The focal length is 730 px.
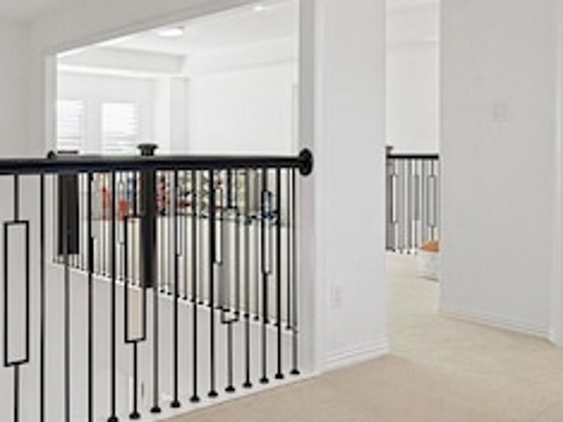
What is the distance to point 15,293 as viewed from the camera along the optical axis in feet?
19.6

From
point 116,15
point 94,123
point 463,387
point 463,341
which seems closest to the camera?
point 463,387

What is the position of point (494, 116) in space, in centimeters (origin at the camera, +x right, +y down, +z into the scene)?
(127, -58, 443)

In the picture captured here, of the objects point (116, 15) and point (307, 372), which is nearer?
point (307, 372)

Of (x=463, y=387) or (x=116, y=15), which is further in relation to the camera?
(x=116, y=15)

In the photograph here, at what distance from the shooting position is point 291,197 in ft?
11.8

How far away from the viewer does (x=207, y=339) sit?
16.5 ft

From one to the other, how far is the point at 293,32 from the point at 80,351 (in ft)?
17.0

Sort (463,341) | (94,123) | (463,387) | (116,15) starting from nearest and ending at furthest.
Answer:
(463,387)
(463,341)
(116,15)
(94,123)

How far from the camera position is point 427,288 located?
5.91m

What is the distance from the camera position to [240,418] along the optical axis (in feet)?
9.58

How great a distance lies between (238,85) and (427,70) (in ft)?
11.7

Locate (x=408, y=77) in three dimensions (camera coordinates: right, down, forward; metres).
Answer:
(1.62, -1.73, 9.35)

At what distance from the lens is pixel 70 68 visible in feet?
37.2

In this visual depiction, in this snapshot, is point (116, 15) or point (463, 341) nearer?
point (463, 341)

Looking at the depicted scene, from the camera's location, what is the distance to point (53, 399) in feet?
16.9

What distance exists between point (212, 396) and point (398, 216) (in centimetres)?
524

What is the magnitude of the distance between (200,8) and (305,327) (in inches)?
104

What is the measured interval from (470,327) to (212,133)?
8306 mm

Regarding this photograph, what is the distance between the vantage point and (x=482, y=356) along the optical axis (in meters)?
3.89

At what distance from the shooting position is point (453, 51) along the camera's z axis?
464cm

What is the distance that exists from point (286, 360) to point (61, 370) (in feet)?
7.21

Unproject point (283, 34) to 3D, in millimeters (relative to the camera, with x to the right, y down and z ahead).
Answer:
(17, -2357, 9528)
